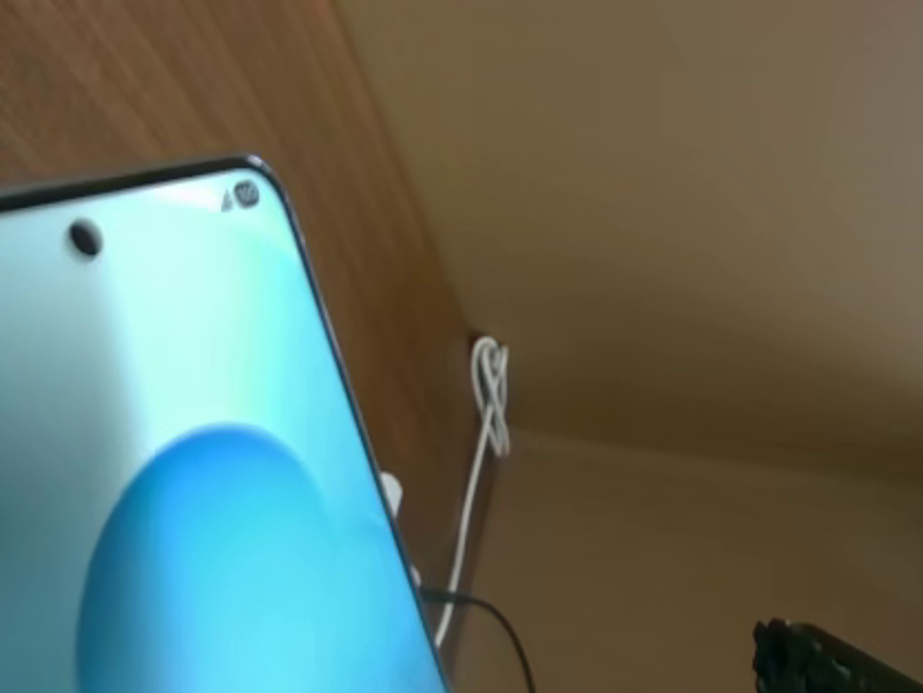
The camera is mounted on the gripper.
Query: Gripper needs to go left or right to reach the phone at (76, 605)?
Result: From what I can see, left.
